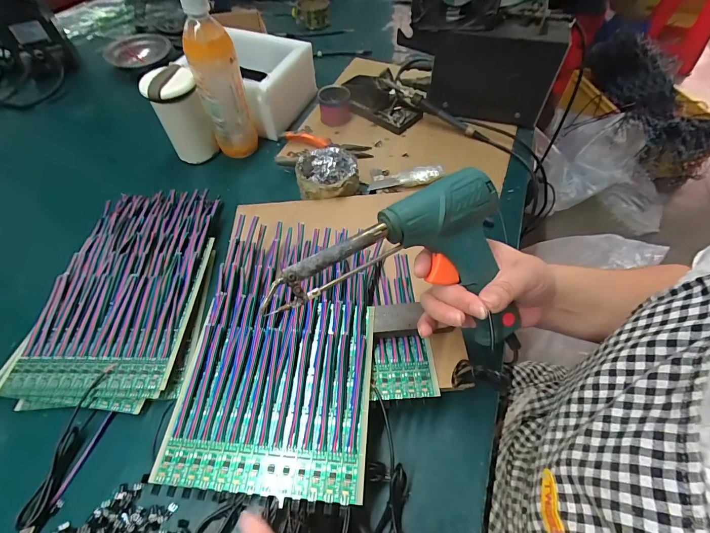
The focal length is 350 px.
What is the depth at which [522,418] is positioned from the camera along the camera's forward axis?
1.256ft

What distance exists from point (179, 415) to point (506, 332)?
11.42 inches

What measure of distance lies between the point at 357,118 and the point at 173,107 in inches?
11.94

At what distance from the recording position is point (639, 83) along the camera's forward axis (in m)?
1.873

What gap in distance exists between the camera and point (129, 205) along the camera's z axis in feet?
1.625

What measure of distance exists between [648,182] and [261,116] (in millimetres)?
1775

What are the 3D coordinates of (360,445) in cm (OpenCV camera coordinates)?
(0.4, 14.2, 27.7)

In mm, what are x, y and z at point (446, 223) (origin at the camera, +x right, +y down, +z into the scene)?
(68, -32, 256)

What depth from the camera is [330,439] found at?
280 mm

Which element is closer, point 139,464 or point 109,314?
point 139,464

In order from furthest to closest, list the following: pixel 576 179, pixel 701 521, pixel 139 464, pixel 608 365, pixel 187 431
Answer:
pixel 576 179 → pixel 139 464 → pixel 187 431 → pixel 608 365 → pixel 701 521

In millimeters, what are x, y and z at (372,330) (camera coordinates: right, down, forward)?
(17, 61, 335)

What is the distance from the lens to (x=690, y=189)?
1.796 metres

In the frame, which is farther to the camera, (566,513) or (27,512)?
(27,512)

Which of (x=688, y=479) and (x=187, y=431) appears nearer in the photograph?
(x=688, y=479)

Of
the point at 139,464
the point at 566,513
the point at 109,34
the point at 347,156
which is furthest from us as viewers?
the point at 109,34

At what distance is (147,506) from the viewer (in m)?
0.304

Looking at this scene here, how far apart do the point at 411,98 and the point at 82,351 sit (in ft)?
1.923

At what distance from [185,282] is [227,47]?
0.322 m

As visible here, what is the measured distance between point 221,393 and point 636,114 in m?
2.032

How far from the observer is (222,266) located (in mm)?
365

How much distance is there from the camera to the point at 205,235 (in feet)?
1.476

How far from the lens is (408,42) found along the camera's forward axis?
55.9 cm
